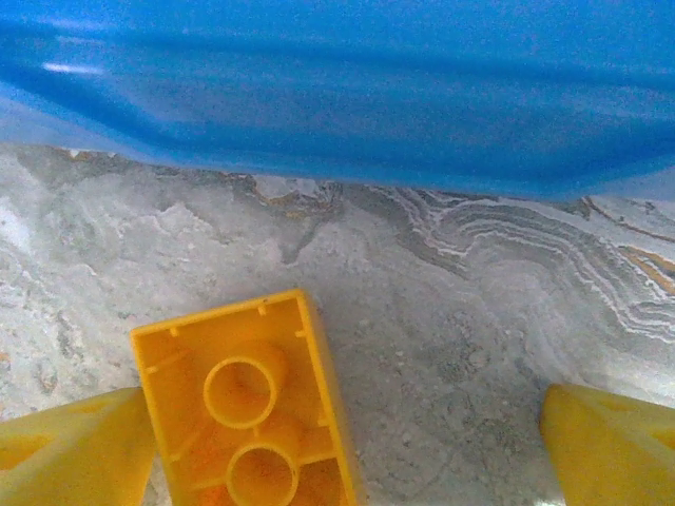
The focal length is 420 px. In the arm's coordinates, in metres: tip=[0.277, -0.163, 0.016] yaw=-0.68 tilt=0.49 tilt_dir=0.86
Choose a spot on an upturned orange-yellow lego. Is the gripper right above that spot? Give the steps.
Upturned orange-yellow lego: at (248, 406)
Going straight down, the gripper lands at: (348, 409)
Gap right in the picture ≈ -0.019 m
Gap up in the picture ≈ 0.005 m
Picture right, in the arm's axes = (cos(yaw), sin(yaw)) = (cos(-0.68), sin(-0.68)) = (0.778, -0.629)
Picture up, in the arm's axes = (-sin(yaw), cos(yaw)) = (0.629, 0.778)
Move = gap right × picture right + gap up × picture up = -0.019 × (0.778, -0.629) + 0.005 × (0.629, 0.778) = (-0.012, 0.016) m
New position = tip + move = (0.277, -0.163) + (-0.012, 0.016) = (0.265, -0.147) m
Length of the move = √((-0.012)² + 0.016²) = 0.02000 m
Lined up (within 0.02 m)? 0.02000 ≥ 0.02, so no
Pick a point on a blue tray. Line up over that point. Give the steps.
Blue tray: at (338, 95)
Going straight down, the gripper lands at: (348, 409)
Gap right in the picture ≈ -0.002 m
Gap up in the picture ≈ 0.049 m
Picture right, in the arm's axes = (cos(yaw), sin(yaw)) = (cos(-0.68), sin(-0.68)) = (0.778, -0.629)
Picture up, in the arm's axes = (-sin(yaw), cos(yaw)) = (0.629, 0.778)
Move = gap right × picture right + gap up × picture up = -0.002 × (0.778, -0.629) + 0.049 × (0.629, 0.778) = (0.029, 0.039) m
New position = tip + move = (0.277, -0.163) + (0.029, 0.039) = (0.306, -0.124) m
Length of the move = √(0.029² + 0.039²) = 0.049 m
Lined up to begin with (within 0.02 m)? 0.049 ≥ 0.02, so no
